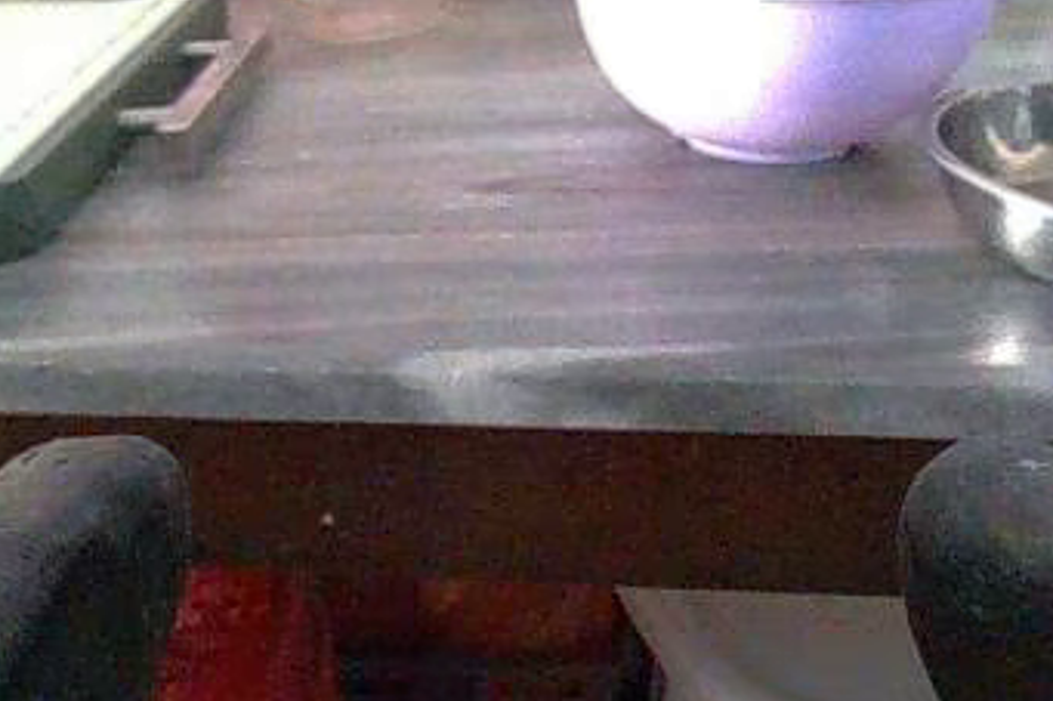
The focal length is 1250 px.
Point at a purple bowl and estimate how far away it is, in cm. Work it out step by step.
Location: (788, 23)
Opposite edges: (585, 35), (980, 35)
Apparent size = 980 − 585 = 395 px
Actual size ≈ 12.1 cm
Depth = focal length × actual size / apparent size = 1250 × 12.1 / 395 = 38.3 cm
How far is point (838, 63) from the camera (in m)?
0.366
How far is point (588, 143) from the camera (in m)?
0.436
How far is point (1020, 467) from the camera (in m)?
0.092
